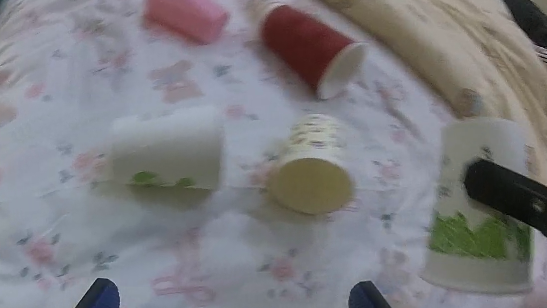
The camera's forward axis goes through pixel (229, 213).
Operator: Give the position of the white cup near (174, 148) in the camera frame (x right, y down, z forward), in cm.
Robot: -4.0, -3.5, 20.8
